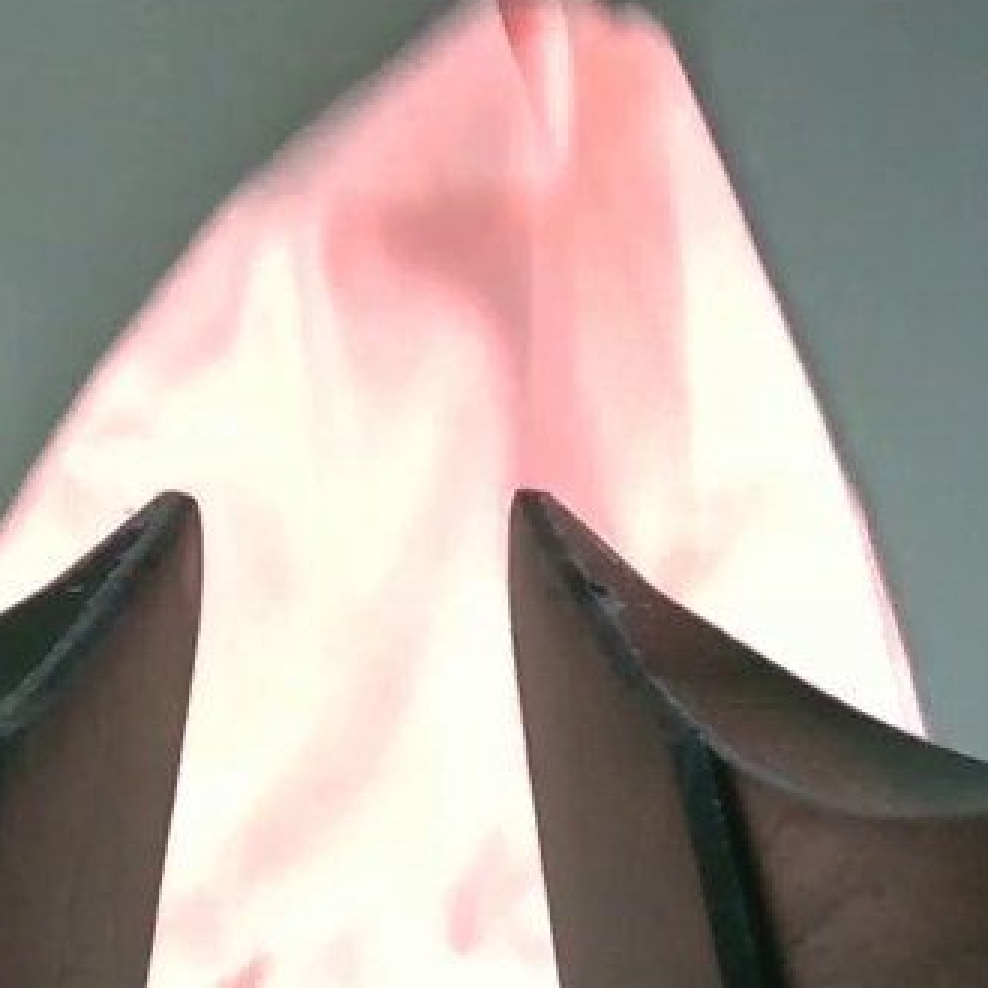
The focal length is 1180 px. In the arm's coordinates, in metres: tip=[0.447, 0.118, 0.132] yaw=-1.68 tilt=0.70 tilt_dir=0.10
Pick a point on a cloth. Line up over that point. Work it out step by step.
Cloth: at (490, 286)
Going straight down, the gripper lands at: (439, 361)
Gap right in the picture ~ 0.009 m
Gap up in the picture ~ 0.015 m
Picture right, in the arm's axes = (cos(yaw), sin(yaw)) = (cos(-1.68), sin(-1.68)) = (-0.109, -0.994)
Picture up, in the arm's axes = (-sin(yaw), cos(yaw)) = (0.994, -0.109)
Move = gap right * picture right + gap up * picture up = 0.009 * (-0.109, -0.994) + 0.015 * (0.994, -0.109) = (0.014, -0.011) m
Target = tip + move = (0.447, 0.118) + (0.014, -0.011) = (0.461, 0.107) m
Distance to move = sqrt(0.014**2 + (-0.011)**2) = 0.018 m
Lined up before moving (within 0.02 m)? 0.018 < 0.02, so yes
